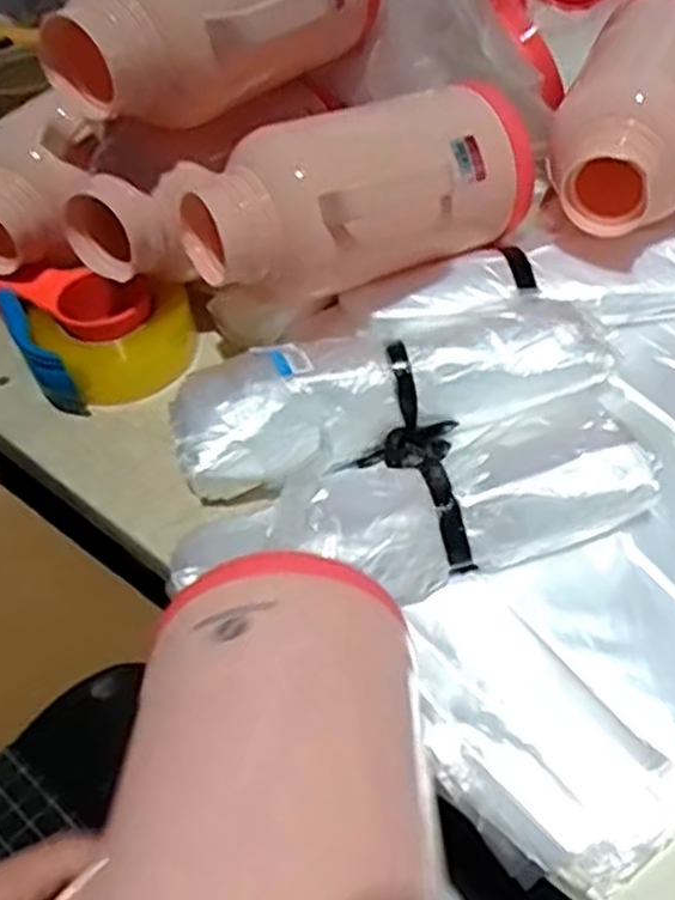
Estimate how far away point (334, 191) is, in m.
0.57
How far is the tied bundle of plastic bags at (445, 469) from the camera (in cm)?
57.6
